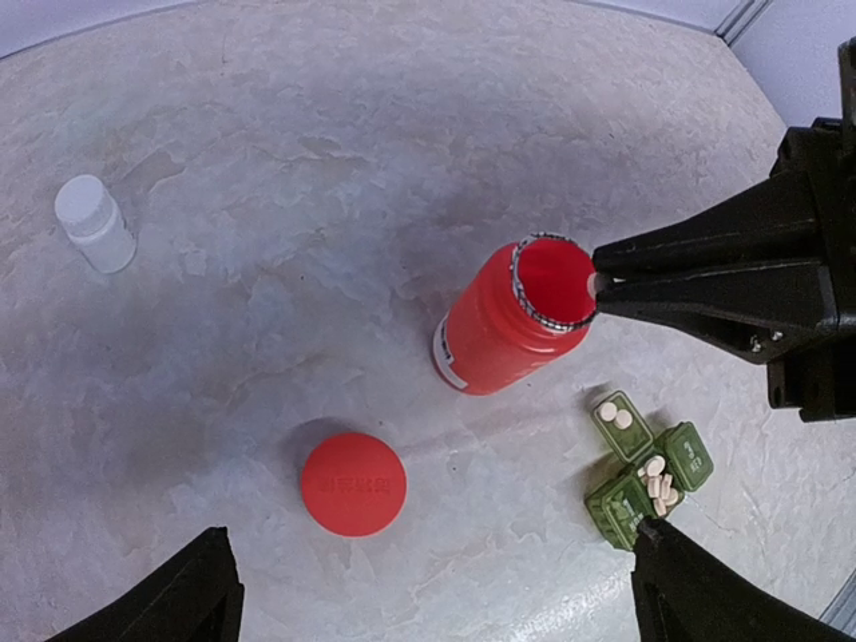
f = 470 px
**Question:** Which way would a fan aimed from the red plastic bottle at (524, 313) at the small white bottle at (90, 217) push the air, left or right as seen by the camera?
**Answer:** Left

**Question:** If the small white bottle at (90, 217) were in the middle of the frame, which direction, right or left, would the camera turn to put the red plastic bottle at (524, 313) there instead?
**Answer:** Right

